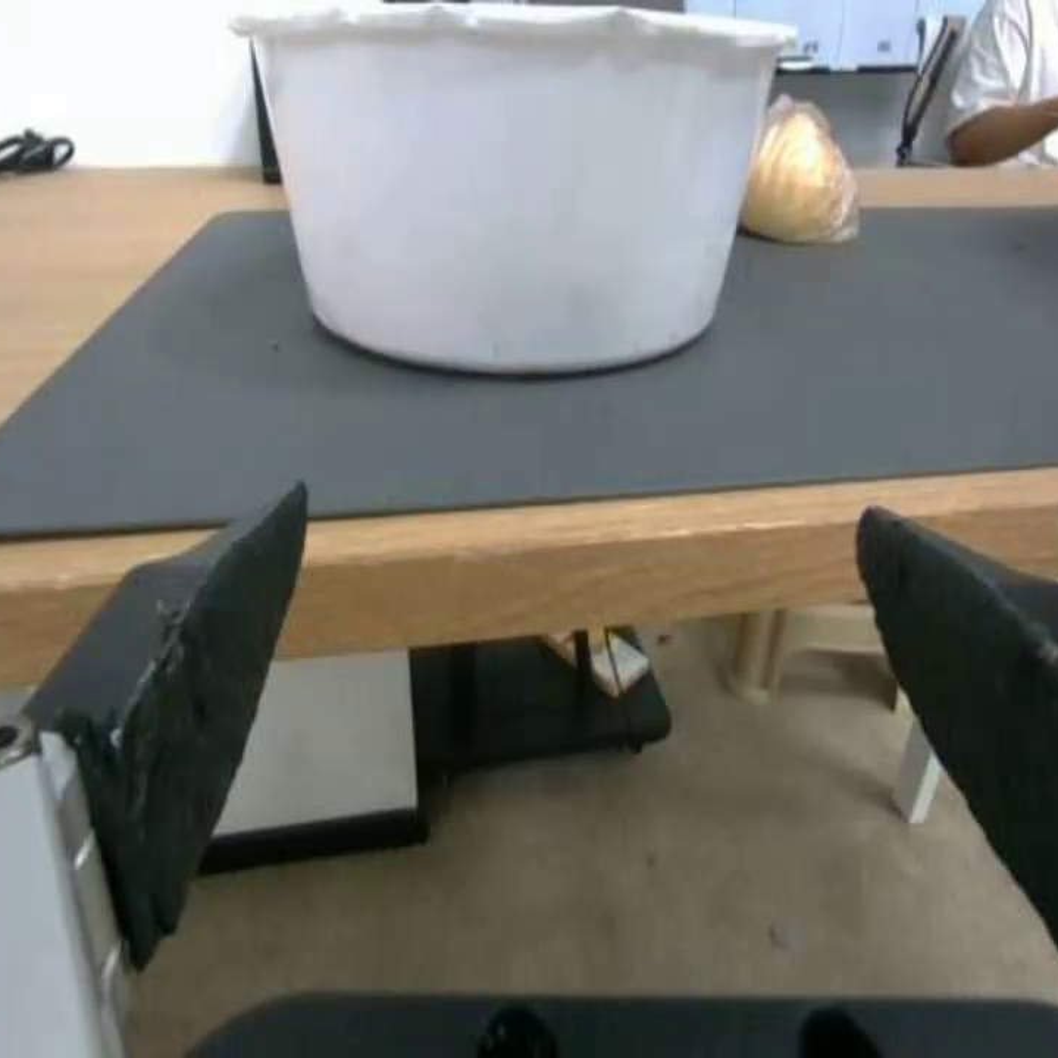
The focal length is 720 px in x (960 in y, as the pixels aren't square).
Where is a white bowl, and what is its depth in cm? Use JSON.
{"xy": [517, 178], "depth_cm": 24.6}
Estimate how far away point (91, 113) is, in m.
0.722
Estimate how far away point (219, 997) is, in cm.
93.8
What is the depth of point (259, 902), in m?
1.041
